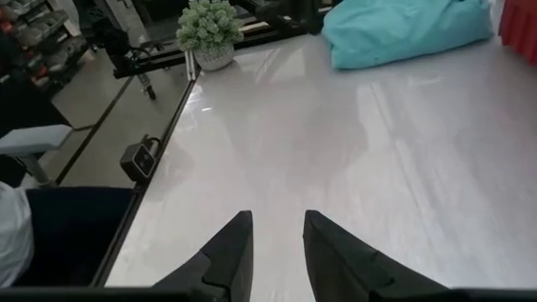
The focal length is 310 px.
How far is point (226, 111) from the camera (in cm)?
61.3
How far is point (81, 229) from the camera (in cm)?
55.3
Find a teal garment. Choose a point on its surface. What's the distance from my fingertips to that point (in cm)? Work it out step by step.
Where the fingertips would meet: at (279, 226), depth: about 10.9 cm
Teal garment: at (378, 31), depth: about 53.6 cm
Ahead = object depth - fingertip depth = 53.6 - 10.9 = 42.7 cm
Right of the fingertips: about 21.5 cm
Down from the fingertips: about -26.6 cm
Straight-line distance = sqrt(ahead^2 + right^2 + down^2) = sqrt(42.7^2 + 21.5^2 + (-26.6)^2) = 54.7 cm
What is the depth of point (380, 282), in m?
0.060
